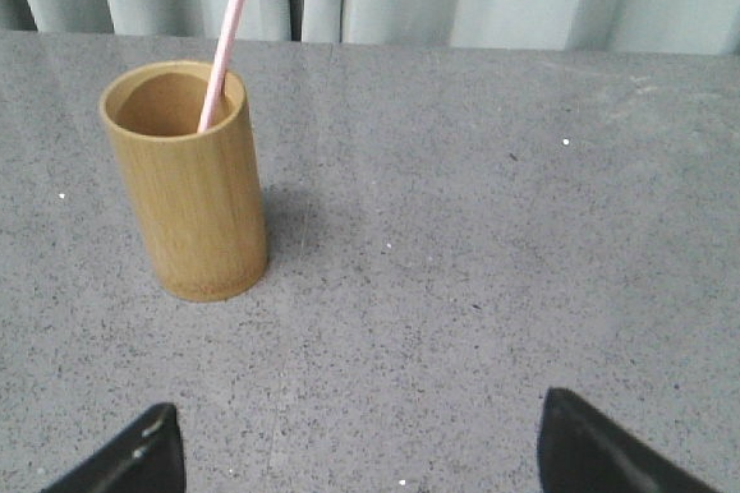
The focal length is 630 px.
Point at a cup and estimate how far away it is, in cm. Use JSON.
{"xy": [191, 183], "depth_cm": 33.7}
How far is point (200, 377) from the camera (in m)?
0.375
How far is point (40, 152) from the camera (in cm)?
52.6
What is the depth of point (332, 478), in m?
0.333
